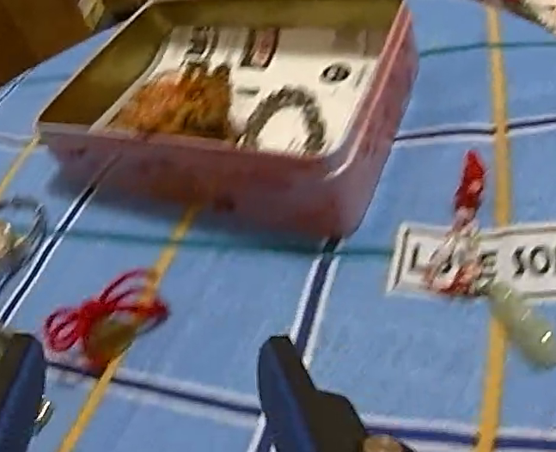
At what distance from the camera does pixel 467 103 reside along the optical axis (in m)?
0.276

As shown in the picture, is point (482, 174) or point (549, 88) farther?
point (549, 88)

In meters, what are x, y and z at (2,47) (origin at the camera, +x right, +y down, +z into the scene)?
(-0.651, -0.441, 1.099)

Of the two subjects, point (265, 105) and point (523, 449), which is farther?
point (265, 105)

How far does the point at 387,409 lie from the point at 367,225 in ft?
0.297

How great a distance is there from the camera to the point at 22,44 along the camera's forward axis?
1102 millimetres

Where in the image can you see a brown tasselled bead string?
(182, 101)

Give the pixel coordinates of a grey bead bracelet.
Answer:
(290,119)

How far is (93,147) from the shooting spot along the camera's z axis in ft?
0.911

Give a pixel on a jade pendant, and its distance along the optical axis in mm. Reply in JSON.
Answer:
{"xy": [526, 320], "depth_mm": 189}

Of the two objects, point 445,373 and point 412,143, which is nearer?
point 445,373

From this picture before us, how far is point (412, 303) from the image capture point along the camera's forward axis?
212 mm

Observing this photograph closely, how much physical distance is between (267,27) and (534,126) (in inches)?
7.77

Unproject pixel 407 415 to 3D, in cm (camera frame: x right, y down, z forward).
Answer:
(5.0, 6.7, 18.0)

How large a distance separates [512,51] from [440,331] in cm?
19.0

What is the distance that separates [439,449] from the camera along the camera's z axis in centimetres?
16.7

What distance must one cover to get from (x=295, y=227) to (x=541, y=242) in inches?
4.58

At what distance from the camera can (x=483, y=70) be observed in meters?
0.288

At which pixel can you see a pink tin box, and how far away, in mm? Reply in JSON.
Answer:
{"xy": [367, 179], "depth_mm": 245}

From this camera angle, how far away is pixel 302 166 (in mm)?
219

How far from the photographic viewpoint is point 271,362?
0.118 metres
